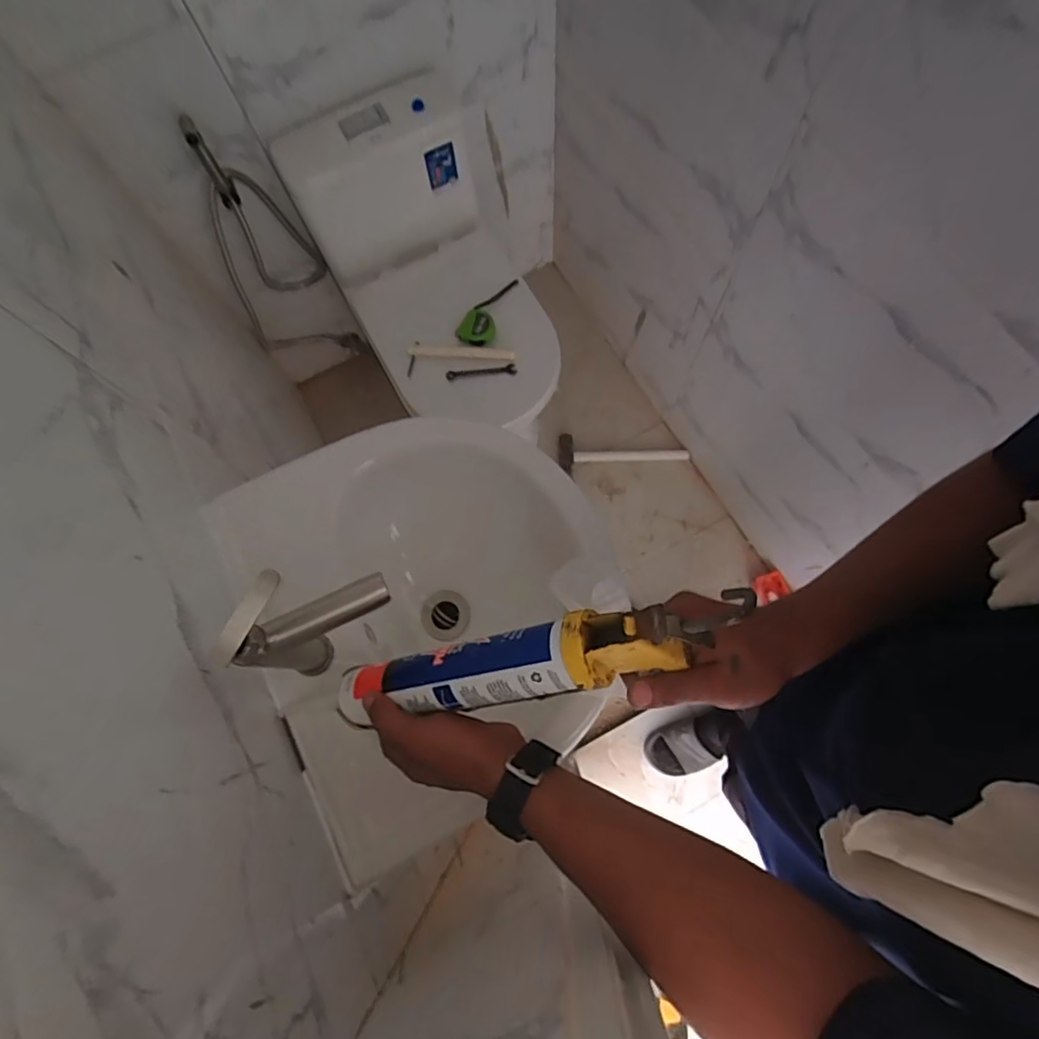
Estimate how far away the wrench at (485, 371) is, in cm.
112.1
